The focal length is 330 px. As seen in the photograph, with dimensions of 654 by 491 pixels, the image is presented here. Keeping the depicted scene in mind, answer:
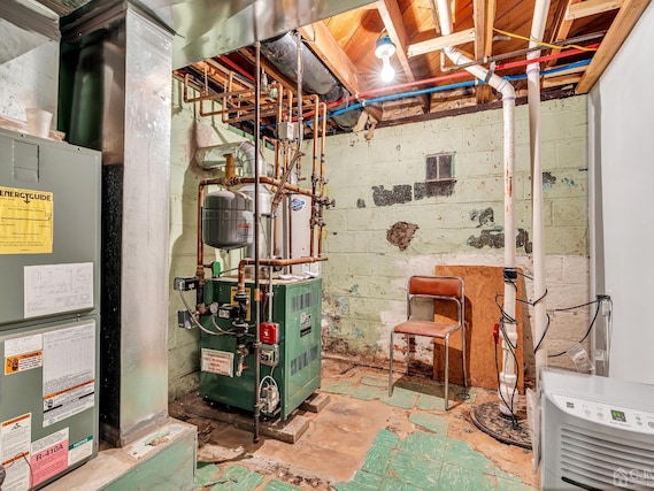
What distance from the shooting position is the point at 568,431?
110 cm

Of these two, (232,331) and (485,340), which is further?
(485,340)

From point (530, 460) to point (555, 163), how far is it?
218 cm

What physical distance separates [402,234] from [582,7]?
6.40ft

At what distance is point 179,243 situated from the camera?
252 centimetres

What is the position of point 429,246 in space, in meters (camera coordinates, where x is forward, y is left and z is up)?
(3.19, -0.96, -0.01)

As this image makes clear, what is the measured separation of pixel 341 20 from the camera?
2.35 meters

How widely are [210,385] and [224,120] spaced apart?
2.06m

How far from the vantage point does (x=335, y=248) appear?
11.7ft

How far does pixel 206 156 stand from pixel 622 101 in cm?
267

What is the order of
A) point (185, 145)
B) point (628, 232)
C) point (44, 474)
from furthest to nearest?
point (185, 145) > point (628, 232) > point (44, 474)

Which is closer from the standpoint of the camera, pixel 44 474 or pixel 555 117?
pixel 44 474

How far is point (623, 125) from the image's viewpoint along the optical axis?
191 centimetres

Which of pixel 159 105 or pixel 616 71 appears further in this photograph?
pixel 616 71

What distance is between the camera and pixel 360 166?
3462mm

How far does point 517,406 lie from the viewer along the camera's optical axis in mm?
2516

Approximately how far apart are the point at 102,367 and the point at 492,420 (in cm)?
237

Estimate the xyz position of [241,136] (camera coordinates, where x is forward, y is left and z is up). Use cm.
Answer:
(318, 83, 105)

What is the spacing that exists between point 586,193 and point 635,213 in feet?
3.67

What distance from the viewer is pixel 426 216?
3.20 m

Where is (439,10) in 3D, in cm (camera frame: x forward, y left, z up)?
(187, -62, 129)

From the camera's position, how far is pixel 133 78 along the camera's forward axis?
1249mm

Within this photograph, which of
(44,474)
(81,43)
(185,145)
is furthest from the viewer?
(185,145)
